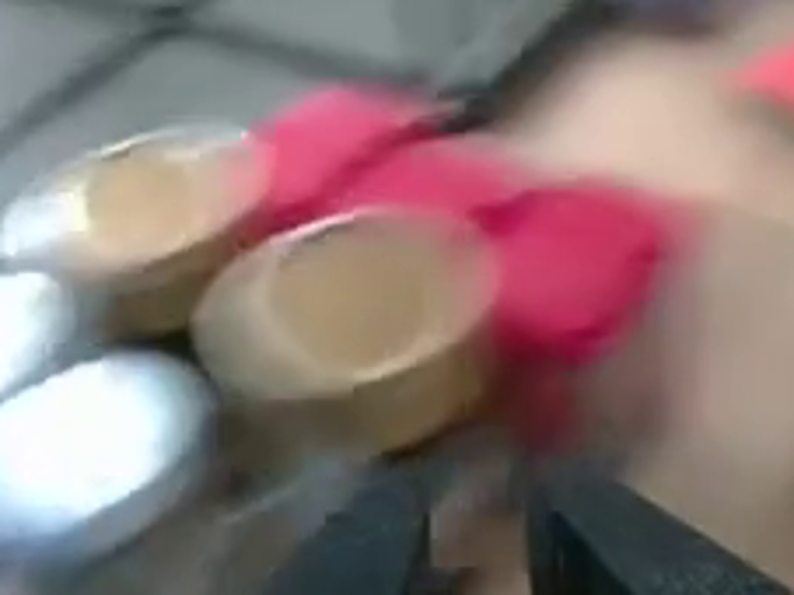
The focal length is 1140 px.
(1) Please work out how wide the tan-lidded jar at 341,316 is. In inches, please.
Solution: 2.6 in
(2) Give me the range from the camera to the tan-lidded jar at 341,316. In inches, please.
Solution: 10.2 in
